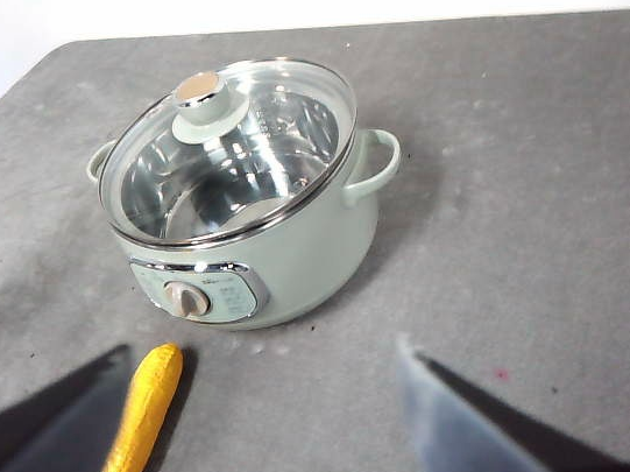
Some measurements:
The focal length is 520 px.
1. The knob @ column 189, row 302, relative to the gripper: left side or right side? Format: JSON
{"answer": "left"}
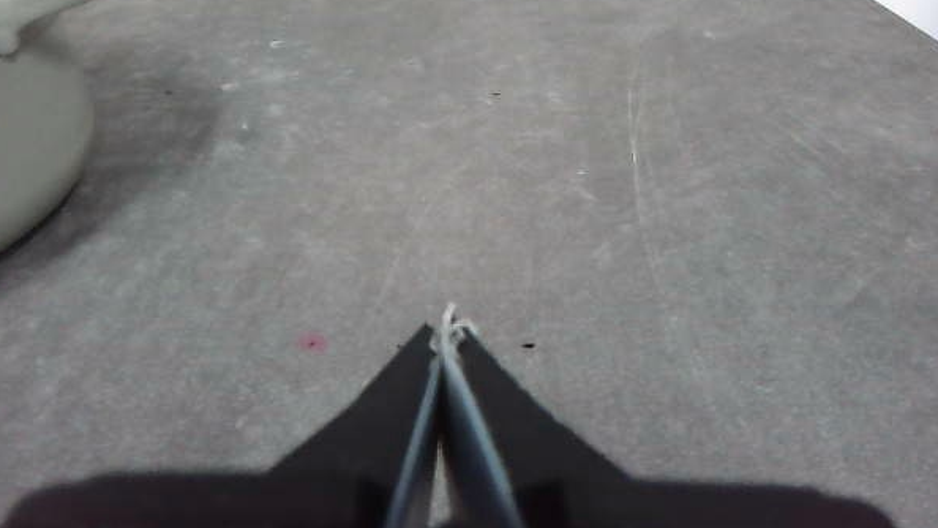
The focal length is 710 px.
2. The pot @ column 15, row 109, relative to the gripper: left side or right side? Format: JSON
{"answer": "left"}
